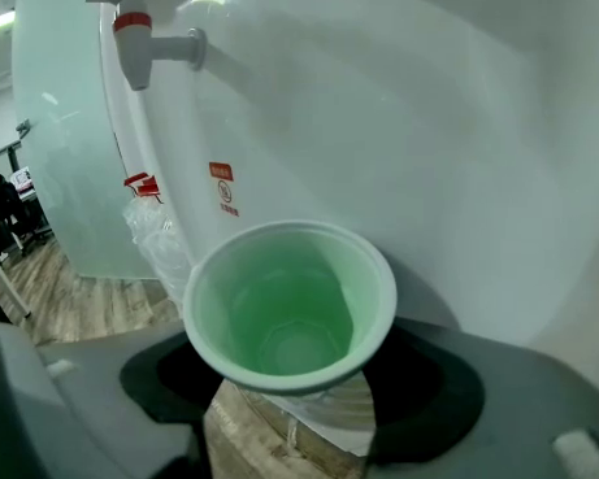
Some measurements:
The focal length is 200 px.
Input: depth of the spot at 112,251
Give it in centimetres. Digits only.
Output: 81.5
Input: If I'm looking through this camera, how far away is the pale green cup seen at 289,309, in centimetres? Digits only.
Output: 10.5
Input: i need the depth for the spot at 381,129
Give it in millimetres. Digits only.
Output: 58
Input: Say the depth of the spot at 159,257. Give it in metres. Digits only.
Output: 0.376
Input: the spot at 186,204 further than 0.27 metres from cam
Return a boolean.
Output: False
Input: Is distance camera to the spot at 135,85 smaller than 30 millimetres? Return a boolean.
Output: False
